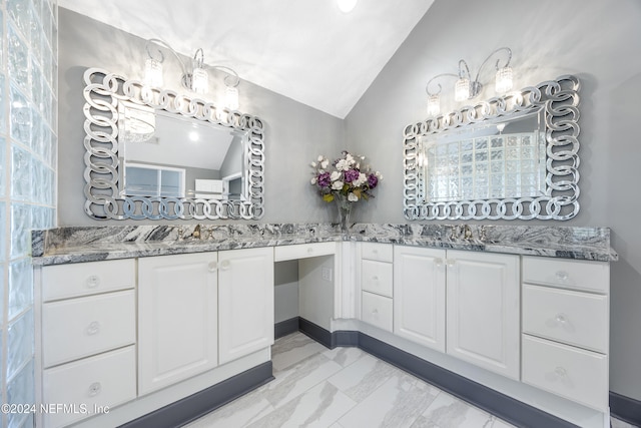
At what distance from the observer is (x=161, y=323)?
3.92 feet

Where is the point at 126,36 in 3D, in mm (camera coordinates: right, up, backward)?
(-1213, 1110, -1491)

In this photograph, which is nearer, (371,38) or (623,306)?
(623,306)

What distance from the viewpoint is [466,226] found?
5.84 ft

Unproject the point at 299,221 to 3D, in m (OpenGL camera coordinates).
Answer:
(-0.20, -0.07, -2.37)

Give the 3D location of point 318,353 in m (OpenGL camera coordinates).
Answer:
(-0.01, -1.15, -1.97)

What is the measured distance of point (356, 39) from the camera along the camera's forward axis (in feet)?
6.74

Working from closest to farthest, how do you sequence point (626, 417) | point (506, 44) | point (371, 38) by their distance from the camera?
point (626, 417) → point (506, 44) → point (371, 38)

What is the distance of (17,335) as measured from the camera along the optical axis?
0.79 meters

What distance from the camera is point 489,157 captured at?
1742 mm

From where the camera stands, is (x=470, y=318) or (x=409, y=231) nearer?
(x=470, y=318)

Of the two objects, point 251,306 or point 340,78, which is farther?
point 340,78

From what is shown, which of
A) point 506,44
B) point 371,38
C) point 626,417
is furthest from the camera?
point 371,38

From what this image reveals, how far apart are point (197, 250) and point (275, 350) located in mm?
1229

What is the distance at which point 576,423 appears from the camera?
3.78ft

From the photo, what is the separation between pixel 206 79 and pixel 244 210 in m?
0.98

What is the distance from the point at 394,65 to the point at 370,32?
0.39 m

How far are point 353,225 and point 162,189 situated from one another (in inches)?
68.9

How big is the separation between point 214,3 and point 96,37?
28.5 inches

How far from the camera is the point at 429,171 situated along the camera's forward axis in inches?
81.0

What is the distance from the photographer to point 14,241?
0.81 m

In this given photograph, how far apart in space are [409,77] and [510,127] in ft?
3.18

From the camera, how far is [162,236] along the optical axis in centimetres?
156
